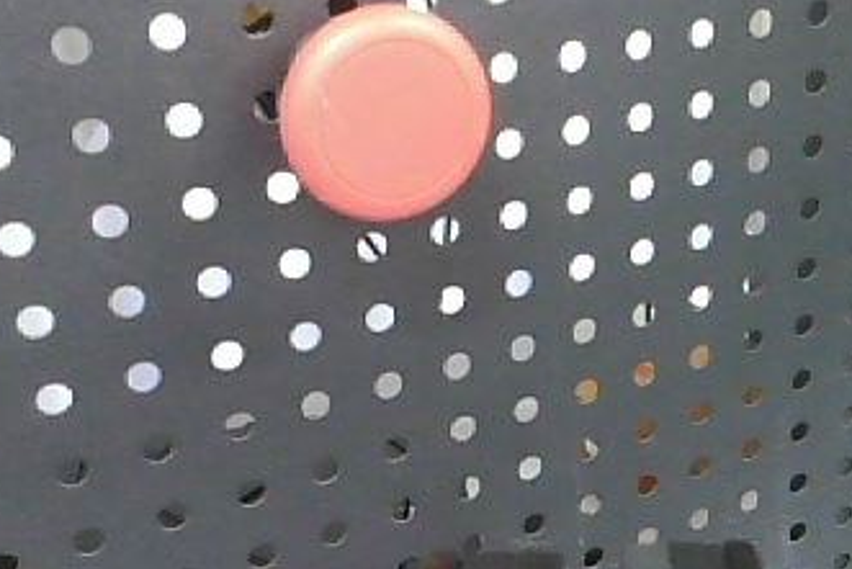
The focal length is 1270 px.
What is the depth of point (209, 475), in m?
0.26
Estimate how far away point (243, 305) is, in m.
0.25
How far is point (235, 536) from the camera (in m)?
0.26
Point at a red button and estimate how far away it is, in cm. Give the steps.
Position in the image: (387, 96)
Edges: (386, 6), (386, 220)
Span in pixels = 220 - 6 = 214 px
True span: about 3.7 cm
Depth = focal length * true span / span in pixels = 1270 * 3.7 / 214 = 22.0 cm
